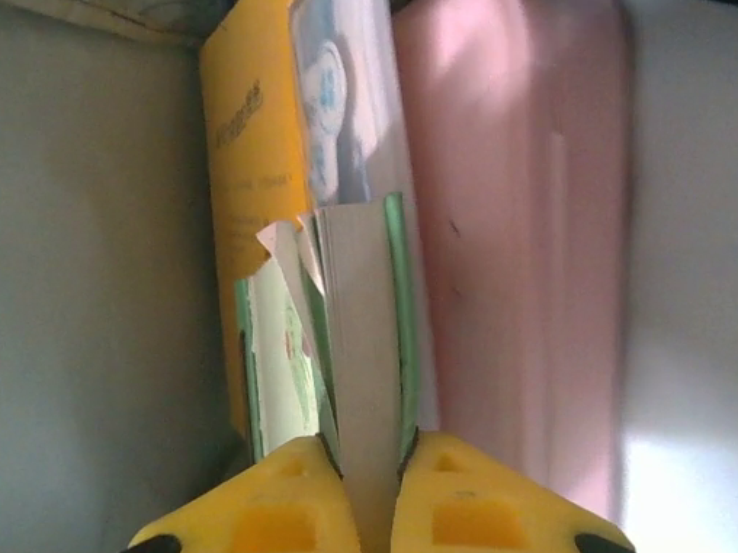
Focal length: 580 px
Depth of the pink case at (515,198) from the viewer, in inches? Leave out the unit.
4.1
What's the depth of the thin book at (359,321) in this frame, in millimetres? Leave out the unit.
86
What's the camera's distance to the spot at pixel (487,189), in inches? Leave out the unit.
4.3
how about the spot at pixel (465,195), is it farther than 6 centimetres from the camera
yes
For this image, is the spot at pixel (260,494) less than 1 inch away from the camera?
no
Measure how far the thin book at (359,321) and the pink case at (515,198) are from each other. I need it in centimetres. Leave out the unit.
3.9
